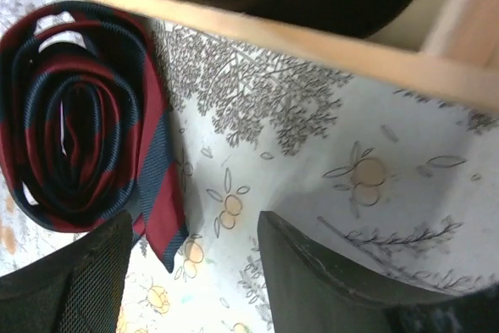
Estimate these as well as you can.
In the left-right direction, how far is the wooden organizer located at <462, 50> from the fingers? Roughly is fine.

2 in right

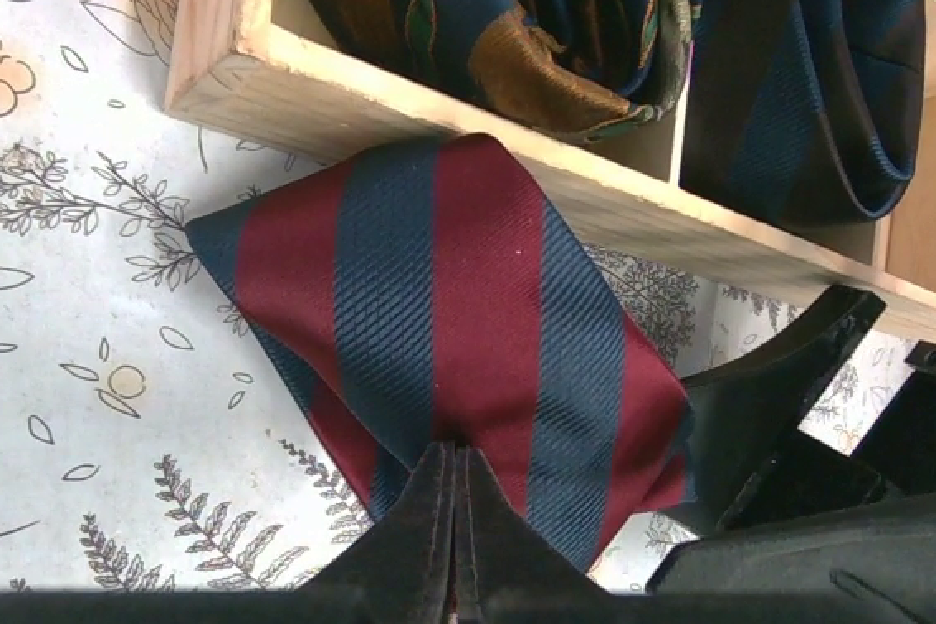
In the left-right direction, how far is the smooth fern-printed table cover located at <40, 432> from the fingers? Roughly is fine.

3 in left

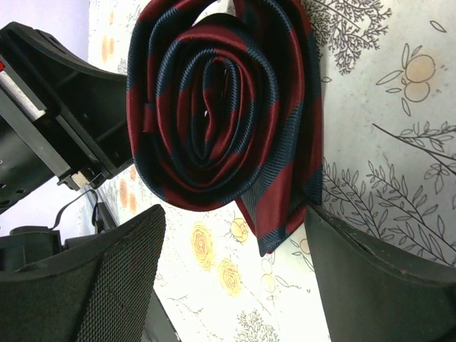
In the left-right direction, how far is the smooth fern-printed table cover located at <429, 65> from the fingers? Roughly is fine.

3 in right

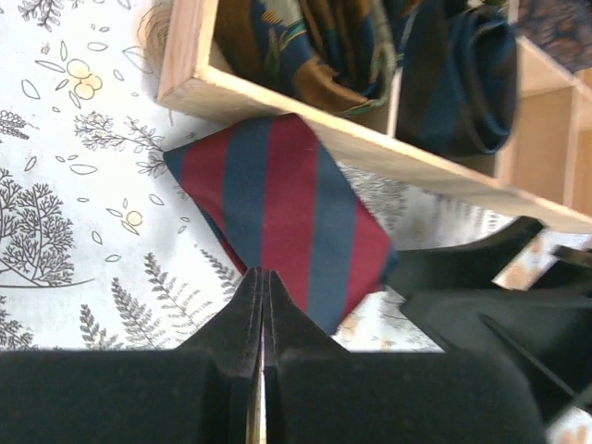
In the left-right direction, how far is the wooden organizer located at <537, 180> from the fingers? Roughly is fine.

9 in right

